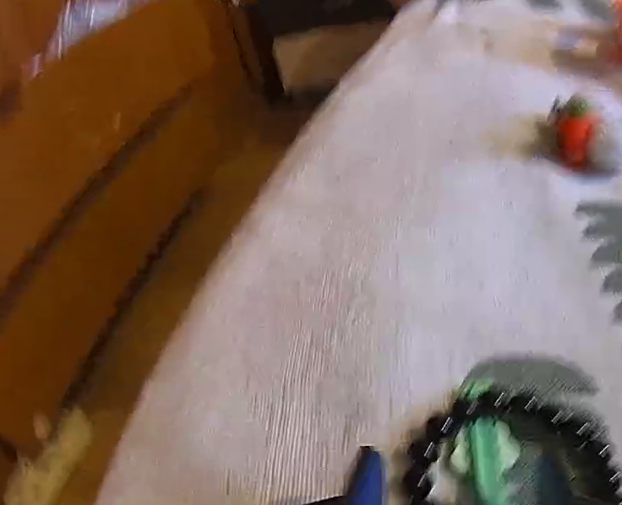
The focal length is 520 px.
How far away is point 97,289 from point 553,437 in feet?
2.807

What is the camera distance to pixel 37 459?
2.414 feet

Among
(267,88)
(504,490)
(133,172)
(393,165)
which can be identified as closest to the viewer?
(504,490)

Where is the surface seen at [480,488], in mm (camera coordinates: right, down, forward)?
(47, 68, 133)

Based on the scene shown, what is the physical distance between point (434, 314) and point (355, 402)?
4.7 cm

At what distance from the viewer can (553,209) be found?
0.224 meters

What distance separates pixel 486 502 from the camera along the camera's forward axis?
0.129 m

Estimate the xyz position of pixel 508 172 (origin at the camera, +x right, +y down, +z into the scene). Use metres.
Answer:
(0.099, -0.043, 0.253)

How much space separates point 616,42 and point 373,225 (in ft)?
1.068

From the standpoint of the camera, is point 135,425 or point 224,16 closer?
point 135,425

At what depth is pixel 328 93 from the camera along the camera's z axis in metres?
1.546

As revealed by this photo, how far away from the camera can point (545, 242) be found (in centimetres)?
20.8

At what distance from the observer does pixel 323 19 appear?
4.543 feet

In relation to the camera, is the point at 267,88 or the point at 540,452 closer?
the point at 540,452

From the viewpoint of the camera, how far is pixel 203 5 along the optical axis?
4.249 ft

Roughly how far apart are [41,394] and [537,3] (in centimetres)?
88.0

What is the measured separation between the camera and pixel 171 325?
96.3cm
